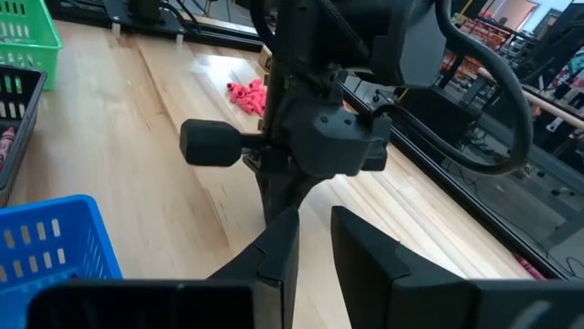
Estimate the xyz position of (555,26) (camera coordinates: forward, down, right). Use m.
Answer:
(2.270, -1.076, 2.042)

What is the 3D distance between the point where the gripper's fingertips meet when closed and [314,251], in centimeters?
19.5

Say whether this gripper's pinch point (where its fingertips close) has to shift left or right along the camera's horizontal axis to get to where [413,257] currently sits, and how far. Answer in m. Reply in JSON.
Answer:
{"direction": "right", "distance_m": 0.018}

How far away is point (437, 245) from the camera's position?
1.225ft

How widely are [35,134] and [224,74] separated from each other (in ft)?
1.019

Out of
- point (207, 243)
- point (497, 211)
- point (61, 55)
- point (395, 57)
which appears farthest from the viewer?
point (497, 211)

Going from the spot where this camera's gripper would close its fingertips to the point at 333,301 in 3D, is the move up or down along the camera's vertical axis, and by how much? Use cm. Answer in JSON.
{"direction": "down", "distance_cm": 9.8}

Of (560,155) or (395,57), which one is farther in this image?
(560,155)

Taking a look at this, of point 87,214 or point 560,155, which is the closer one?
point 87,214

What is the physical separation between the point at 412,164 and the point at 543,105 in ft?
7.766

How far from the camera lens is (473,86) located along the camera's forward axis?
2.591m

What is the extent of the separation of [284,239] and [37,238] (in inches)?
7.23

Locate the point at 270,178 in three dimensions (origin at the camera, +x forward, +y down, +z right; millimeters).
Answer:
(256, 10, -17)

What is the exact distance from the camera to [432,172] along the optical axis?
507mm

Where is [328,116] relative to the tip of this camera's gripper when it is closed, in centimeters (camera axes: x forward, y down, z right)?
(10.6, -5.5, 1.7)

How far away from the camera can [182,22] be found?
0.585 m

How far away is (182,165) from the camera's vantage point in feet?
1.044

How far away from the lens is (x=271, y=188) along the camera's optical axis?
263mm

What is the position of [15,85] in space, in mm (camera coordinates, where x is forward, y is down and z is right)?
(264, -73, -246)

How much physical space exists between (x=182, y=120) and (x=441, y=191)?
1.359 feet

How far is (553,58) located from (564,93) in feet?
0.957

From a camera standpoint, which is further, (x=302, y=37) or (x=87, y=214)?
(x=302, y=37)

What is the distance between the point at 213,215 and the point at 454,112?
7.783 ft

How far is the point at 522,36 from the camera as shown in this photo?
8.043ft

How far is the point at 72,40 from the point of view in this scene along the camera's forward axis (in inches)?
17.12

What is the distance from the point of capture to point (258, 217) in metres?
0.301

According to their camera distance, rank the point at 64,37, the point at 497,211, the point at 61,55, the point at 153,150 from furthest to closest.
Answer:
the point at 497,211, the point at 64,37, the point at 61,55, the point at 153,150
